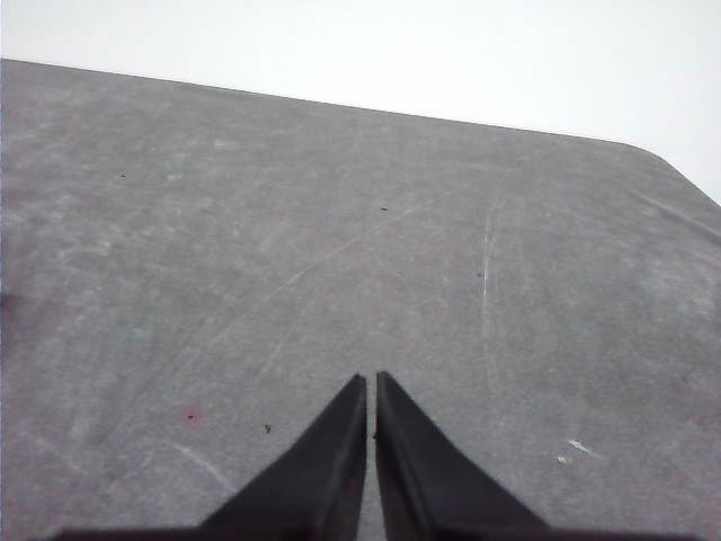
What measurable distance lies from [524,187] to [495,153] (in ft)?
0.309

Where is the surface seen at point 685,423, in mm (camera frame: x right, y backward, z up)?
(177, -286, -86)

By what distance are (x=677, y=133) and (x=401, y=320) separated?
58.9cm

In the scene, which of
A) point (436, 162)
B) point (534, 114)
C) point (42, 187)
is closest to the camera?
point (42, 187)

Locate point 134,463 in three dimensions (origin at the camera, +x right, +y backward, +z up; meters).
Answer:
(-0.102, -0.223, -0.085)

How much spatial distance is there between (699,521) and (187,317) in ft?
0.932

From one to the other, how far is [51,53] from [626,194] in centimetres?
73.5

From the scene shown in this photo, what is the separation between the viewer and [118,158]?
0.468 meters

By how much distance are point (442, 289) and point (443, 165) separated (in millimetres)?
241

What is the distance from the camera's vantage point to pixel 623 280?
16.02 inches

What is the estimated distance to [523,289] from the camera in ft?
1.237

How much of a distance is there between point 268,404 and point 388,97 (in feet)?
1.732

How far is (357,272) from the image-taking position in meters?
0.367

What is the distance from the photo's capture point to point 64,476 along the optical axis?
21.3cm

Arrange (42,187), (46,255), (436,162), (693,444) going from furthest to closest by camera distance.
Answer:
(436,162) → (42,187) → (46,255) → (693,444)

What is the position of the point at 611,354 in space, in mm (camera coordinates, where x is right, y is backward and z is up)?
(154, -328, -55)

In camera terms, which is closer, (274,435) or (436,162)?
(274,435)

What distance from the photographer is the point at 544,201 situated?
0.516 meters

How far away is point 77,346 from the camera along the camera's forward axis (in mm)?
274

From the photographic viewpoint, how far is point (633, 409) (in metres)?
0.290

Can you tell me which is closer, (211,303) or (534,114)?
(211,303)

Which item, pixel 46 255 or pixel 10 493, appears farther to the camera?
pixel 46 255

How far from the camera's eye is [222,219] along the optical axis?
1.321 feet
